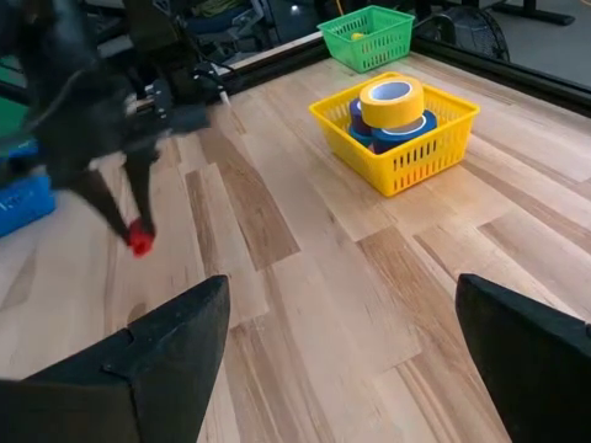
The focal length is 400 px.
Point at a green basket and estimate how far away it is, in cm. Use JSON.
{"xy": [371, 55], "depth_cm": 61.9}
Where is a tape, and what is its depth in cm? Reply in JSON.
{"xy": [393, 96], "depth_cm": 38.9}
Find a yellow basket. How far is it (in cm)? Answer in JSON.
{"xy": [395, 170], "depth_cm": 35.6}
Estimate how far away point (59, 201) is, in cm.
56.2
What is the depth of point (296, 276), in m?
0.33
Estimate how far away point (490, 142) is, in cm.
40.8
